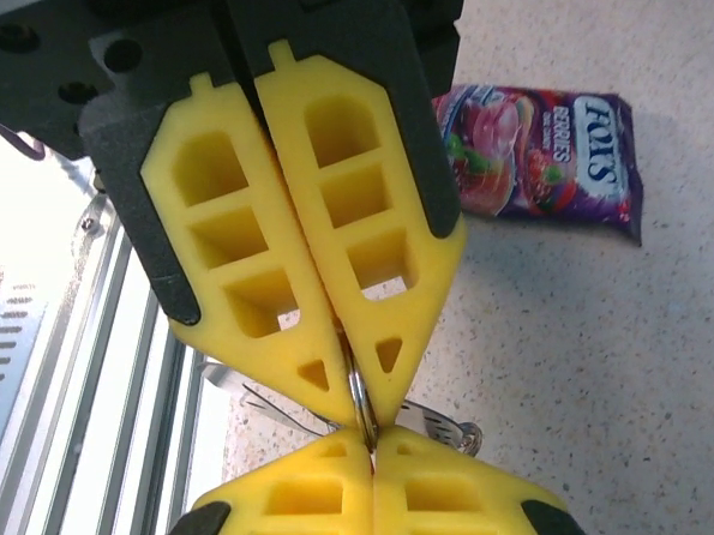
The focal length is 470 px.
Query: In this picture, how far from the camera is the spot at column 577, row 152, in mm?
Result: 321
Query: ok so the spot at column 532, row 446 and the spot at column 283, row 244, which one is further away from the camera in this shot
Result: spot at column 532, row 446
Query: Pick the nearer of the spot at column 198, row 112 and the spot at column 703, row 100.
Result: spot at column 198, row 112
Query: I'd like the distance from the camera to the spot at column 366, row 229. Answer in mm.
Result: 76
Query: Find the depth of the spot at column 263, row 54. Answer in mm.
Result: 73
